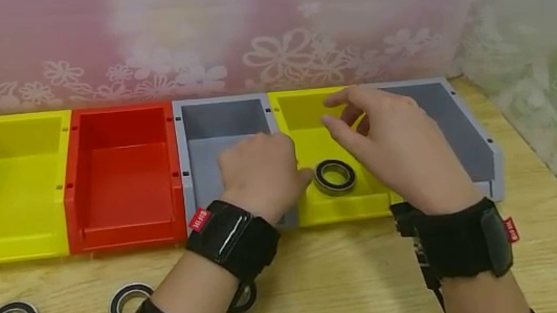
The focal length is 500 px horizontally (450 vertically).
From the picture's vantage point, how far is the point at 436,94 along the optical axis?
690 millimetres

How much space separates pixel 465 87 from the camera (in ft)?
2.662

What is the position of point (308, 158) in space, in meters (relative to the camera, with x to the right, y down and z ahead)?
(0.037, 0.002, 0.649)

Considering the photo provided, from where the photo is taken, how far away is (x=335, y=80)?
2.321ft

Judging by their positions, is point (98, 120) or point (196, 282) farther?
point (98, 120)

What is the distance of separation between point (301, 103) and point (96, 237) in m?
0.301

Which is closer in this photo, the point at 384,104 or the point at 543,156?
the point at 384,104

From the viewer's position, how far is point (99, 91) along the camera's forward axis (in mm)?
628

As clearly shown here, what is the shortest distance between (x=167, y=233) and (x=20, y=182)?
211 millimetres

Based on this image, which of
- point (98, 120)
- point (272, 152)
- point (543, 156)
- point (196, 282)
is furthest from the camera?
point (543, 156)

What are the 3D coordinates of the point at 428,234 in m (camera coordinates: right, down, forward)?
(0.114, 0.064, 0.424)

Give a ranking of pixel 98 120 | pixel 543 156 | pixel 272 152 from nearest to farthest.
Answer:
1. pixel 272 152
2. pixel 98 120
3. pixel 543 156

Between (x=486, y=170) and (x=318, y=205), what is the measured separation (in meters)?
0.204

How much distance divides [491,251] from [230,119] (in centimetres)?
35.6

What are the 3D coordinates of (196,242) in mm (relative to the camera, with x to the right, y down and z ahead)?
(-68, 78, 432)

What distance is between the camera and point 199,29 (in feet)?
1.899

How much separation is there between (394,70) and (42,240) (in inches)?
19.99

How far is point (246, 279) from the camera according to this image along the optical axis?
1.452 ft

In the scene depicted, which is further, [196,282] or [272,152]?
[272,152]

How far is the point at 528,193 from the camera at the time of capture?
0.699m

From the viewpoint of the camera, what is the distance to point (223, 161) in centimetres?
50.6

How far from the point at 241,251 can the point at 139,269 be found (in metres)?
0.186

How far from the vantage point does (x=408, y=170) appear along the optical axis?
1.397 ft
